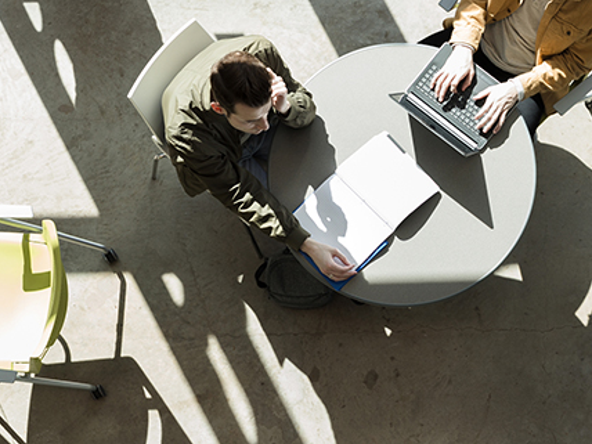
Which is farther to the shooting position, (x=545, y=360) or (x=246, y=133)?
(x=545, y=360)

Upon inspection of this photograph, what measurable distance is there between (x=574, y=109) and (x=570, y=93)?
28.9 inches

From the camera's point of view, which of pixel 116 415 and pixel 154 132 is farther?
pixel 116 415

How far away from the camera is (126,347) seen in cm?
349

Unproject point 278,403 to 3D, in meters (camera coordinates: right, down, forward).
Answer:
(-0.07, 0.83, 3.33)

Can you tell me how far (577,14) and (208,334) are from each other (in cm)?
212

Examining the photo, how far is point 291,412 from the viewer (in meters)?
3.31

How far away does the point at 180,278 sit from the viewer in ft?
11.6

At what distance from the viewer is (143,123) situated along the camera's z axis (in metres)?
3.78

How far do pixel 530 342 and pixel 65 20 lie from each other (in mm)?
2855

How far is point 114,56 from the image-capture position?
12.8 feet

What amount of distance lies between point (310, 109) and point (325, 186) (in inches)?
11.4

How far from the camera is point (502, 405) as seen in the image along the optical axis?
318 centimetres

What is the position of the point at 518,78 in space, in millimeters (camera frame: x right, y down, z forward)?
(860, -557, 2729)

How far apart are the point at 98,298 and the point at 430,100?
1.86 meters

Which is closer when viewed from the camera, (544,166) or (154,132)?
(154,132)

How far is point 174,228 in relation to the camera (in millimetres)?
3616

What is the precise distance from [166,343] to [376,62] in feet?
5.31

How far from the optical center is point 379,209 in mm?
2633

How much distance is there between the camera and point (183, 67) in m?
2.84

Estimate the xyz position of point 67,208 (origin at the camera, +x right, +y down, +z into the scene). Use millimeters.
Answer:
(-1077, -59, 3710)
